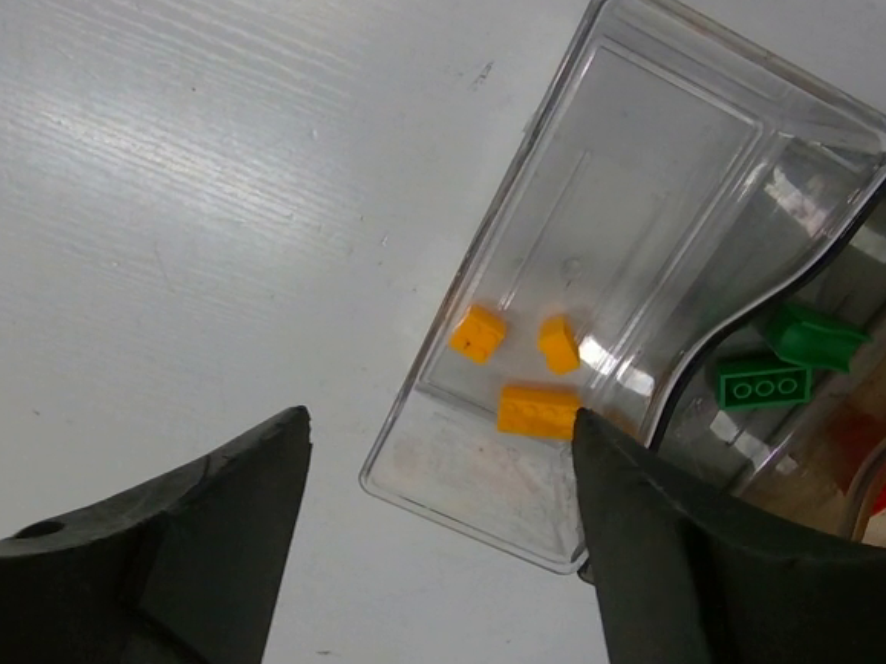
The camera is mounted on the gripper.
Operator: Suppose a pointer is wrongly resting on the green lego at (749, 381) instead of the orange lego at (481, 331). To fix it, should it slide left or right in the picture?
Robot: left
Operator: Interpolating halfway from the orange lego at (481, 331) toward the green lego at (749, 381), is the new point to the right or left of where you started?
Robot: right
